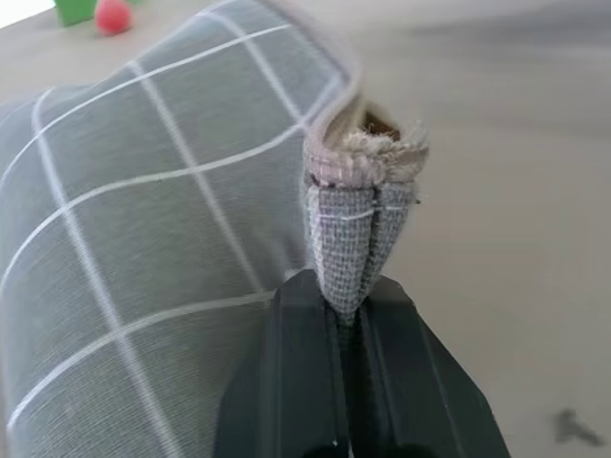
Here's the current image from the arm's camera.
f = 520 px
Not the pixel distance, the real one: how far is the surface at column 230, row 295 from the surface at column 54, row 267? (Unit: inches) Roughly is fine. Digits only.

2

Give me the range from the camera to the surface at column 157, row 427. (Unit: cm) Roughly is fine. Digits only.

9

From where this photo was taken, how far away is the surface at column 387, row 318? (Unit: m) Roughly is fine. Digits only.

0.07

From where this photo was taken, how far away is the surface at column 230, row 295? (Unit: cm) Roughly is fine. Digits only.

11

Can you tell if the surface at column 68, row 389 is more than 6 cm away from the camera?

Yes.

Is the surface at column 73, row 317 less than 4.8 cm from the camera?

No.

